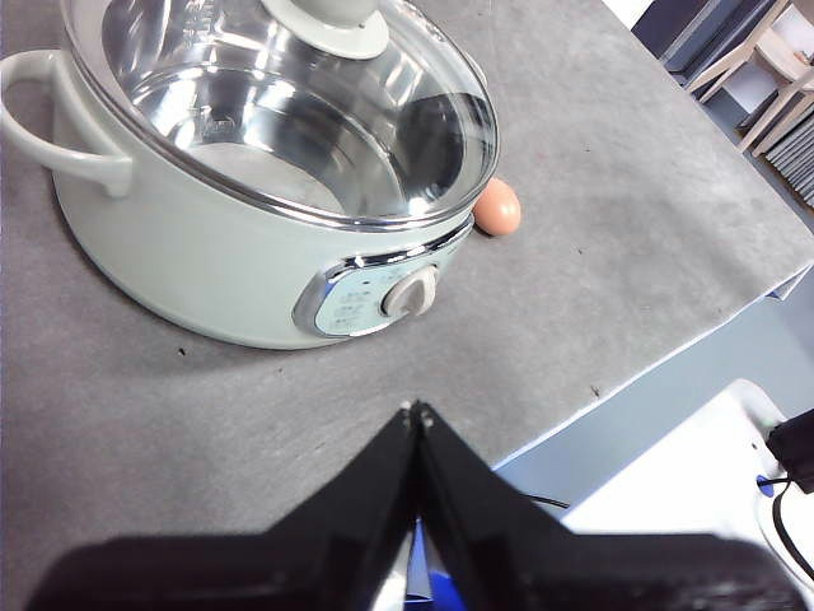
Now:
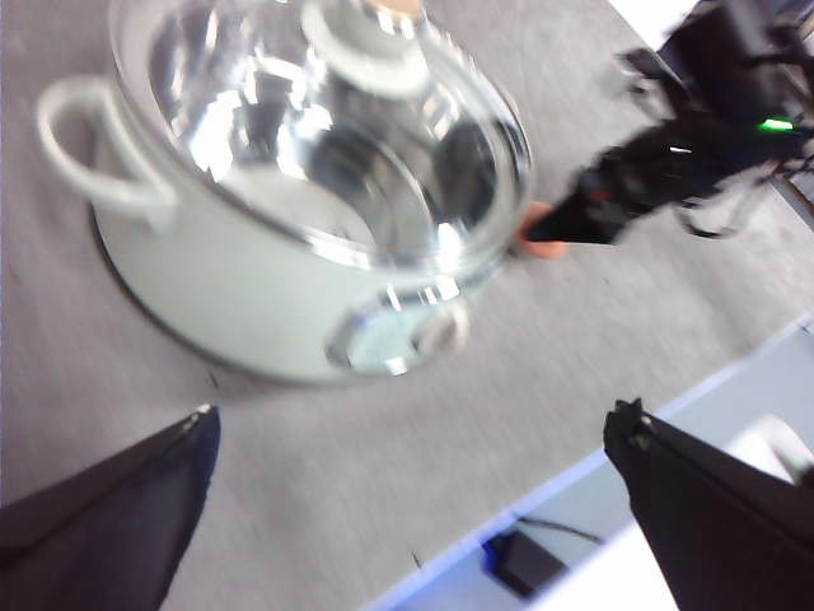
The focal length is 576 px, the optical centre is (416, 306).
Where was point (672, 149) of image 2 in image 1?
moved
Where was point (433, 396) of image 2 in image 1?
[406, 364]
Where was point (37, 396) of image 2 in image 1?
[3, 369]
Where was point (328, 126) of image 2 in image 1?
[293, 99]
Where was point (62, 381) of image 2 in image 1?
[29, 353]
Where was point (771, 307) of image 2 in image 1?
[743, 274]
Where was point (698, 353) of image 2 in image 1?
[670, 319]
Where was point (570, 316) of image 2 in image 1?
[543, 285]
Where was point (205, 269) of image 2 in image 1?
[166, 235]
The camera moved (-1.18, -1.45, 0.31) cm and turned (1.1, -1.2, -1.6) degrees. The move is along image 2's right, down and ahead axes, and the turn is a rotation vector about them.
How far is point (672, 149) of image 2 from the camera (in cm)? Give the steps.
Match in image 1: it moved, so can't triangulate
Depth by eye ≈ 39.0 cm
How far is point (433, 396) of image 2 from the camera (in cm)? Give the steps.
Match in image 1: (406, 364)
Lens distortion: small
With the camera's turn undone = (406, 364) rotated by (-1.1, 1.2, 1.6) degrees = (416, 375)
Shift in y = 375 - 396 = -21 px
Pixels from centre = 375 - 306 = 69 px
Depth = (focal length · move down - pixels from centre · move ahead) / shift = (576 · (-1.45) - 69 · 0.31) / (-21) = (-835.2 - 21.39) / (-21) = -856.59 / (-21) = 40.8 cm
